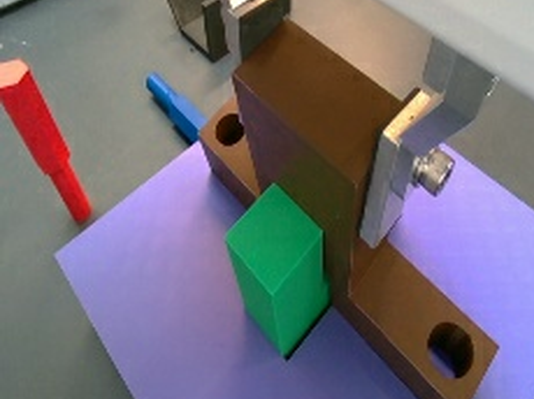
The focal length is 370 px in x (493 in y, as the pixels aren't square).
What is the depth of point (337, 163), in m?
0.123
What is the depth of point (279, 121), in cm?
13.6
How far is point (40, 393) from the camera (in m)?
0.230
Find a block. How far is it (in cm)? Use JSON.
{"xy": [275, 251], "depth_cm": 15.1}
